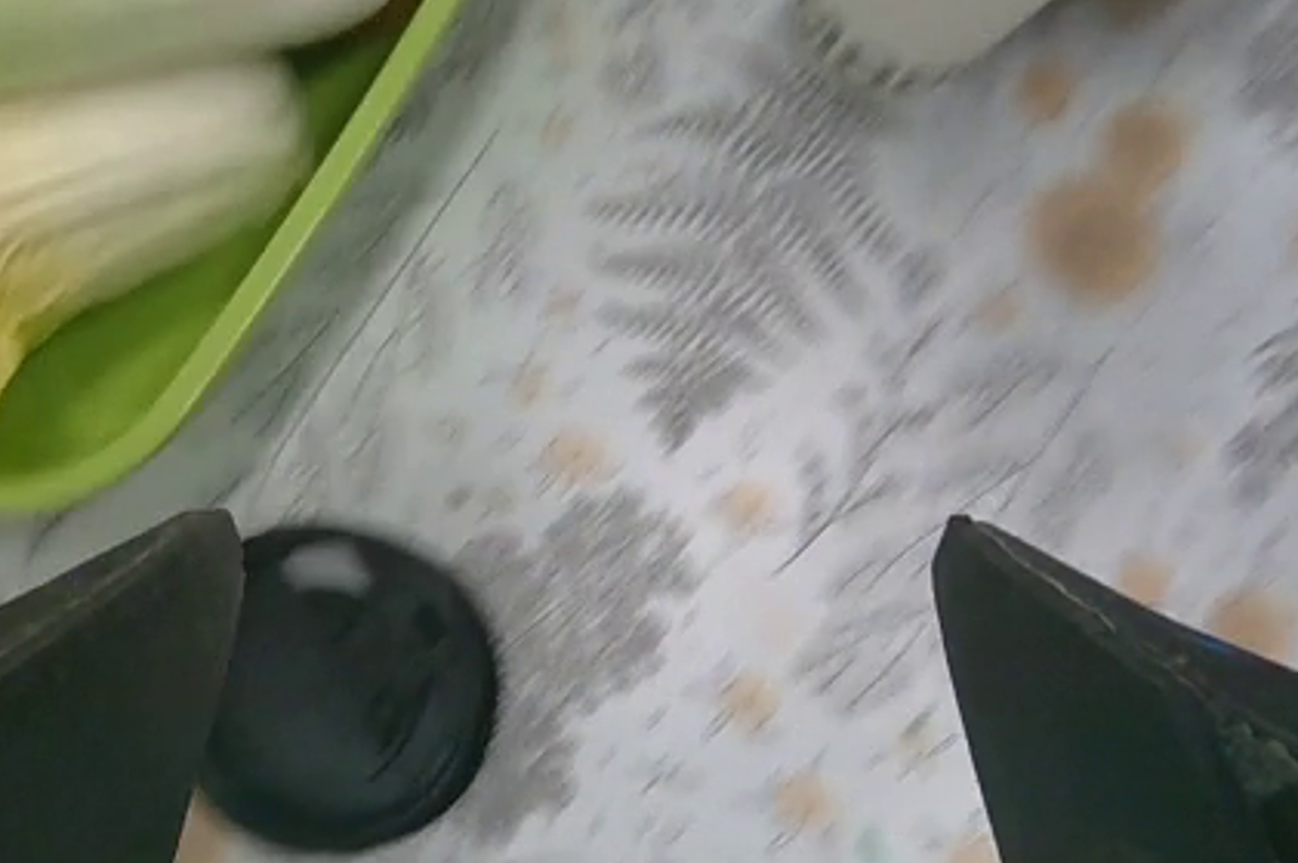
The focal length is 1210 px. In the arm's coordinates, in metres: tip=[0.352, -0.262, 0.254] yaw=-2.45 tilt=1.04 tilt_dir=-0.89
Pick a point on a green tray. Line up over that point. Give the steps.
Green tray: at (112, 386)
Spot straight below the gripper: (578, 580)
Error right in the picture ~ -0.152 m
Error up in the picture ~ 0.061 m
Picture right, in the arm's axes = (cos(yaw), sin(yaw)) = (cos(-2.45), sin(-2.45)) = (-0.770, -0.638)
Picture up, in the arm's axes = (-sin(yaw), cos(yaw)) = (0.638, -0.770)
Move = error right * picture right + error up * picture up = -0.152 * (-0.770, -0.638) + 0.061 * (0.638, -0.770) = (0.156, 0.050) m
Goal = tip + move = (0.352, -0.262) + (0.156, 0.050) = (0.508, -0.212) m
Distance to move = sqrt(0.156**2 + 0.050**2) = 0.164 m
Lined up to begin with (within 0.02 m)? 0.164 >= 0.02, so no
